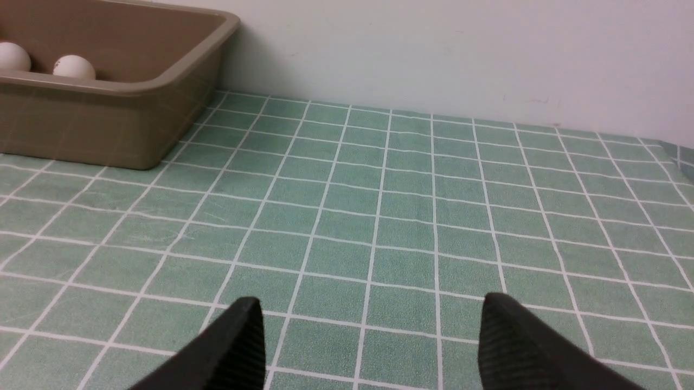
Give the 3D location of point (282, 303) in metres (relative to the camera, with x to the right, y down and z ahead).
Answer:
(-0.049, 0.066, 0.321)

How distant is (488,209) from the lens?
43.3 cm

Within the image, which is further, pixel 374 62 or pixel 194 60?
pixel 374 62

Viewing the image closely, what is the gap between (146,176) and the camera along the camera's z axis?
427mm

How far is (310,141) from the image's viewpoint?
0.50m

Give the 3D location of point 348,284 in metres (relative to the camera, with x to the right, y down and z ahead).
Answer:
(-0.006, 0.056, 0.341)

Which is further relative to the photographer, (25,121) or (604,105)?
(604,105)

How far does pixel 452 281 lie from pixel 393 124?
0.25 m

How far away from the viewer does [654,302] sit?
35.5cm

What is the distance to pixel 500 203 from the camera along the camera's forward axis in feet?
1.45

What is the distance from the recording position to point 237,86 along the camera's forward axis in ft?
1.93

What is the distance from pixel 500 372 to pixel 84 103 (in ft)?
1.24

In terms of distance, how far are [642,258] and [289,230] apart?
28.2cm

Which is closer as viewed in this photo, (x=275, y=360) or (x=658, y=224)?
(x=275, y=360)

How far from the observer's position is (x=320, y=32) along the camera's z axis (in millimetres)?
545

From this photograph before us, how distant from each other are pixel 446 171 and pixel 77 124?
0.32 metres

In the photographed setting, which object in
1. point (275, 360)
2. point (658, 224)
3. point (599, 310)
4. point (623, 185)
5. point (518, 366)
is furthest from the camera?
point (623, 185)

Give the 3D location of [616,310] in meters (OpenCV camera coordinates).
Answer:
(0.181, 0.075, 0.345)

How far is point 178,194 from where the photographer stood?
1.344 ft

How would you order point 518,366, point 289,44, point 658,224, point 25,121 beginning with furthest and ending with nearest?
point 289,44
point 658,224
point 25,121
point 518,366

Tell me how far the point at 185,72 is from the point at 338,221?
0.17m

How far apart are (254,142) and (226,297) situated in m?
0.21

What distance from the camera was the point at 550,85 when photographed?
0.56 m
